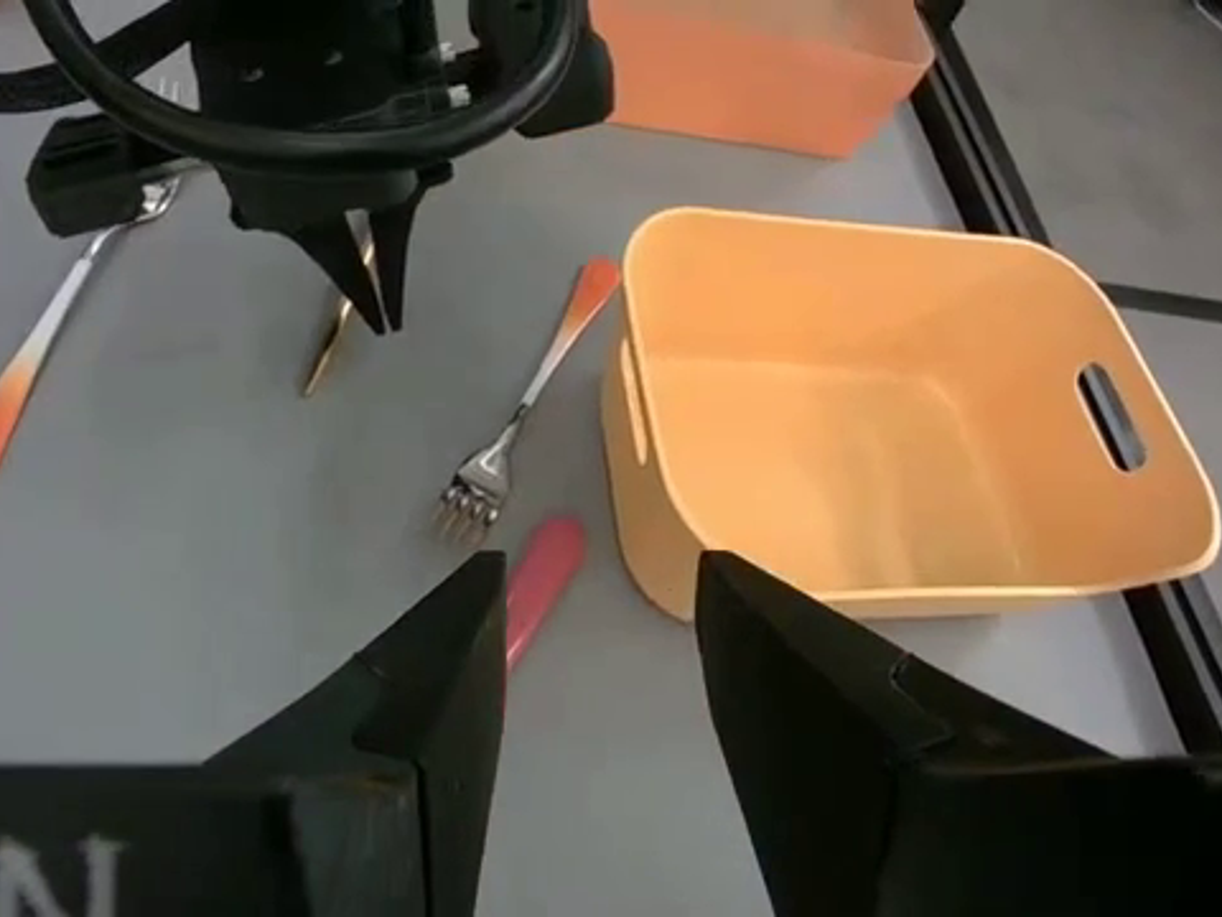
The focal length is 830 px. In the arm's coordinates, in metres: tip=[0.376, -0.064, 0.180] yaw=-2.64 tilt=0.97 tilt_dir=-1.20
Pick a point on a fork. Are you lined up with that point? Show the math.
Fork: pixel (482, 482)
Where the gripper would land if lowered vertically: (471, 842)
Gap right in the picture ≈ -0.004 m
Gap up in the picture ≈ 0.124 m
Picture right, in the arm's axes = (cos(yaw), sin(yaw)) = (cos(-2.64), sin(-2.64)) = (-0.877, -0.481)
Picture up, in the arm's axes = (-sin(yaw), cos(yaw)) = (0.481, -0.877)
Move = gap right * picture right + gap up * picture up = -0.004 * (-0.877, -0.481) + 0.124 * (0.481, -0.877) = (0.063, -0.107) m
Target = tip + move = (0.376, -0.064) + (0.063, -0.107) = (0.439, -0.171) m
Distance to move = sqrt(0.063^2 + (-0.107)^2) = 0.124 m
Lined up (within 0.02 m)? 0.124 >= 0.02, so no
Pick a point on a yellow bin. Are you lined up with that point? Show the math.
Yellow bin: pixel (861, 436)
Where the gripper would land if lowered vertically: (471, 842)
Gap right in the picture ≈ 0.163 m
Gap up in the picture ≈ 0.170 m
Picture right, in the arm's axes = (cos(yaw), sin(yaw)) = (cos(-2.64), sin(-2.64)) = (-0.877, -0.481)
Picture up, in the arm's axes = (-sin(yaw), cos(yaw)) = (0.481, -0.877)
Move = gap right * picture right + gap up * picture up = 0.163 * (-0.877, -0.481) + 0.170 * (0.481, -0.877) = (-0.061, -0.227) m
Target = tip + move = (0.376, -0.064) + (-0.061, -0.227) = (0.315, -0.291) m
Distance to move = sqrt((-0.061)^2 + (-0.227)^2) = 0.235 m
Lined up (within 0.02 m)? 0.235 >= 0.02, so no
